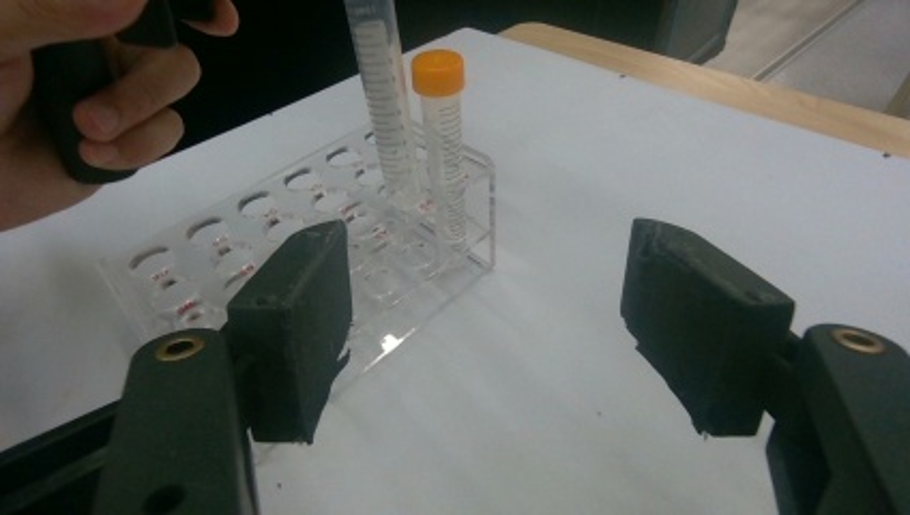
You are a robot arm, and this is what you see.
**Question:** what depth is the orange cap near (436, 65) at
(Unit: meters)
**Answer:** About 0.178 meters

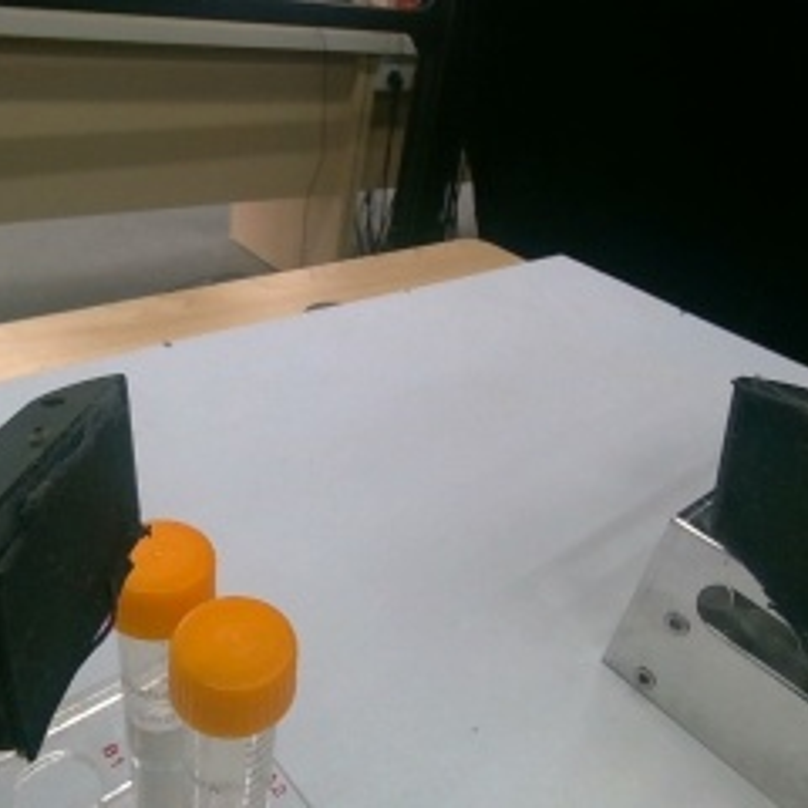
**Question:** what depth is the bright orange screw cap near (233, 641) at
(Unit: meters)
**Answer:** About 0.117 meters

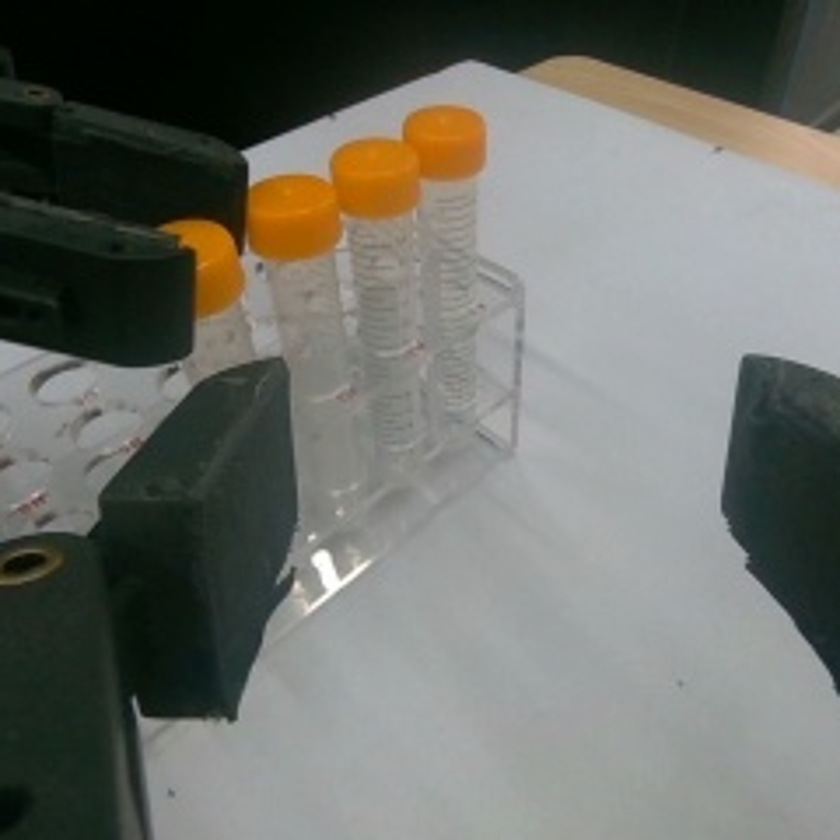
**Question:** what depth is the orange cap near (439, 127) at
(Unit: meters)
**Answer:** About 0.185 meters

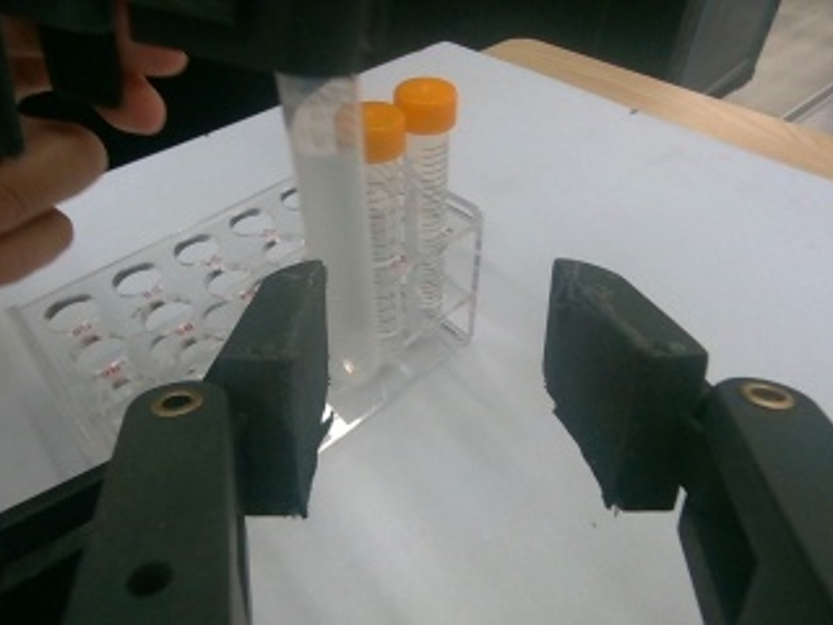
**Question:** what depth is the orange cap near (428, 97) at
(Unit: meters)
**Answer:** About 0.180 meters

